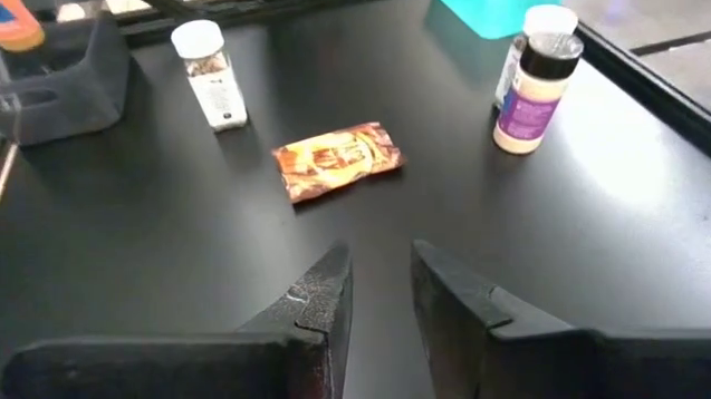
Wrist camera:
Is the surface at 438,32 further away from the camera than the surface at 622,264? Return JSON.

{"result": true}

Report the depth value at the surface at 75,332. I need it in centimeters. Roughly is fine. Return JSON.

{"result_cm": 29}

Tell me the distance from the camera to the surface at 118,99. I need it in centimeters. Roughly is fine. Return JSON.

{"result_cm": 43}

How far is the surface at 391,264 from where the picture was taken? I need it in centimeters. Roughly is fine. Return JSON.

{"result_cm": 31}

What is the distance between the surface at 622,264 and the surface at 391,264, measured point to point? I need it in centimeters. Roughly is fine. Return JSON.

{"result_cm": 19}

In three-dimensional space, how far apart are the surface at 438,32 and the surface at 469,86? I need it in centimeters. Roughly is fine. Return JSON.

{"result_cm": 13}

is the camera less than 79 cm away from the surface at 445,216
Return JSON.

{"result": true}

